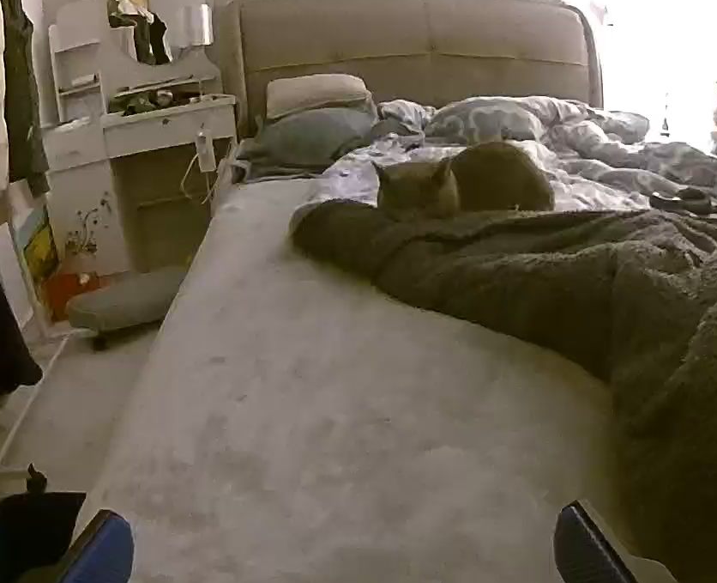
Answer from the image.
depth of the spot at column 611, row 53
About 81.2 in

Verify: the spot at column 81, row 252 has smaller depth from the camera than the spot at column 183, row 516. Answer yes or no.
No

Which is the closer of the two, the spot at column 93, row 226 or the spot at column 459, row 244?
The spot at column 459, row 244

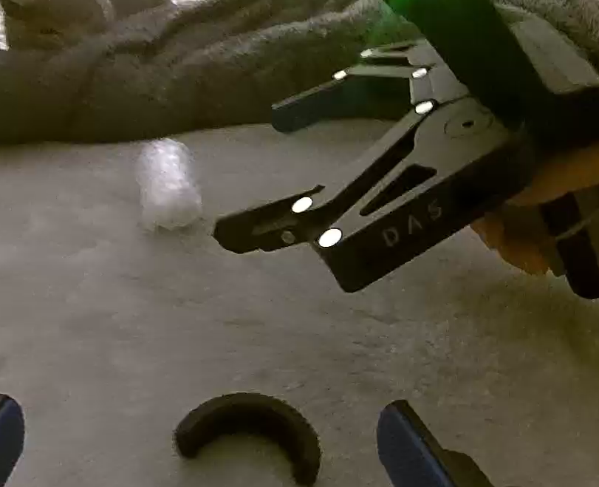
depth of the spot at column 218, row 24
About 16.3 in

Verify: the spot at column 552, row 100 has smaller depth from the camera than the spot at column 510, row 388. Answer yes or no.
Yes

Which is the closer of the two, the spot at column 120, row 65 or the spot at column 531, row 301?
The spot at column 531, row 301

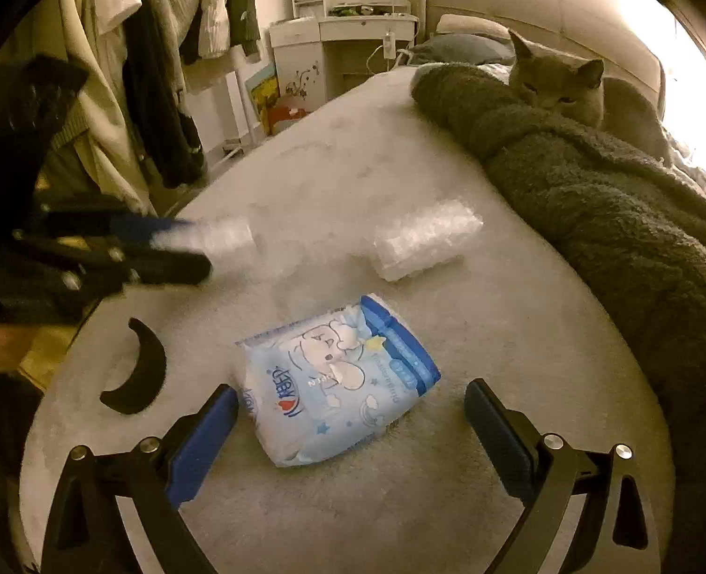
depth of the spot at column 401, row 287
About 5.9 in

Verify: the spot at column 561, row 233 has smaller depth from the camera than the spot at column 186, row 336. Answer yes or no.
No

Which is the closer of the two, the spot at column 203, row 317 or the spot at column 143, row 431?
The spot at column 143, row 431

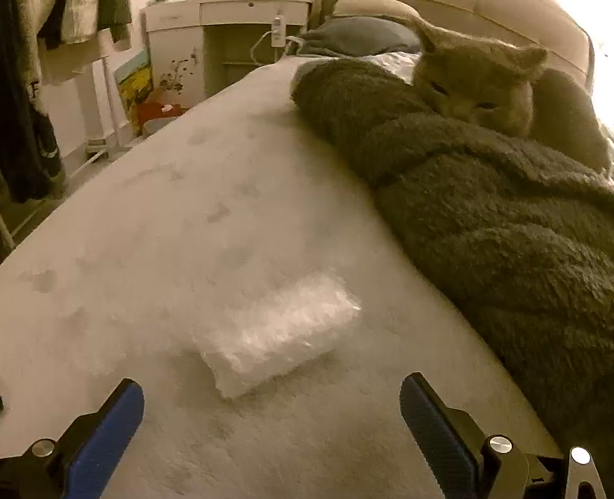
depth of the spot at column 153, row 238
About 7.4 in

Verify: the spot at column 228, row 493 has smaller depth from the camera than the spot at column 257, row 201. Answer yes or no.
Yes

Which is the closer of the two, the spot at column 501, row 158 or the spot at column 255, row 10?
The spot at column 501, row 158

